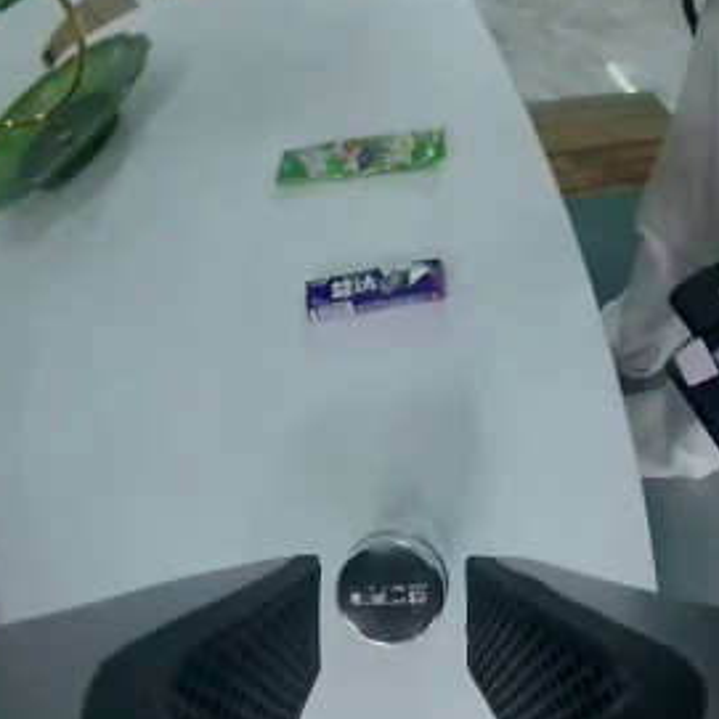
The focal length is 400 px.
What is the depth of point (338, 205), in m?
0.243
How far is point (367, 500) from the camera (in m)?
0.187
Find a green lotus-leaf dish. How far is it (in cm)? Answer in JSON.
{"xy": [49, 141], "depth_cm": 30.8}
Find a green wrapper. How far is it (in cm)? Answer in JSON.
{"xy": [359, 157], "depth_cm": 24.5}
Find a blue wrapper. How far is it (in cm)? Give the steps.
Position in the image: (375, 287)
Edge pixels: (307, 301), (443, 278)
Apparent size = √((443 - 307)² + (301 - 278)²) = 138 px
Actual size ≈ 7.4 cm
Distance from the camera = focal length × actual size / apparent size = 400 × 7.4 / 138 = 21.4 cm
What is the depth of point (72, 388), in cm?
22.9
